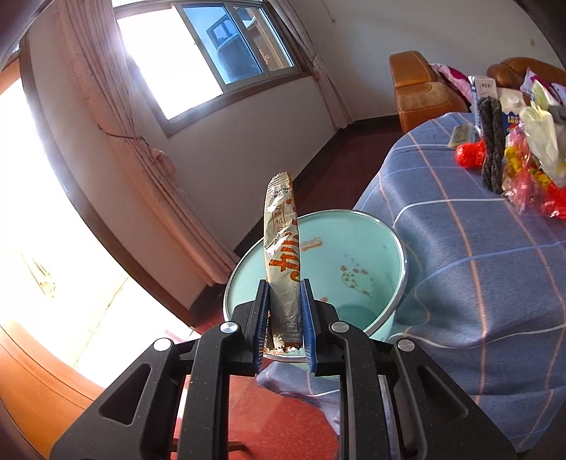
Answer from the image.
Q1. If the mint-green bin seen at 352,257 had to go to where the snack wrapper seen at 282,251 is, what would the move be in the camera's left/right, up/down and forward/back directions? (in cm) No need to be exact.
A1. 12 cm left / 3 cm up / 21 cm back

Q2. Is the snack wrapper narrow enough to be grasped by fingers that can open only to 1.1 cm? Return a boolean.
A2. false

